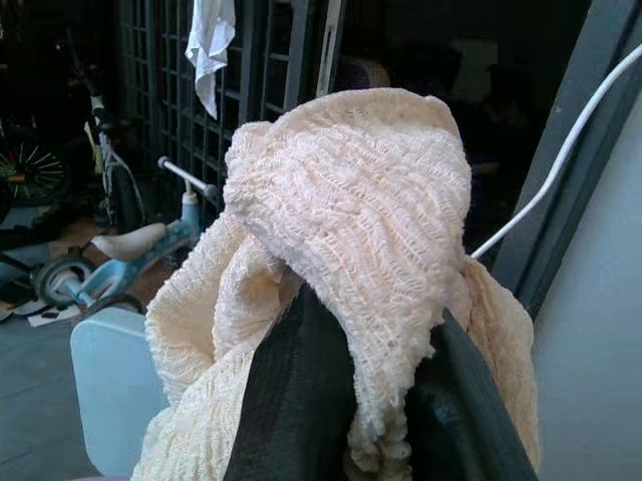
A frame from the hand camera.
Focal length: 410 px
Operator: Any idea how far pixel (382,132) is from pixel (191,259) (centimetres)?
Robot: 6.5 centimetres
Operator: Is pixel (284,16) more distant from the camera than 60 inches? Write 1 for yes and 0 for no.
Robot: 0
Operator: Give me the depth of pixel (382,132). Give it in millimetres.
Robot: 78 millimetres
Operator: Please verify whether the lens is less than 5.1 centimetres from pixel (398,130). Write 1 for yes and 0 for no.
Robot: 0
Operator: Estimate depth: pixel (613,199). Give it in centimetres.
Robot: 53.5 centimetres
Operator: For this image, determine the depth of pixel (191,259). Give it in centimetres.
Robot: 11.3 centimetres
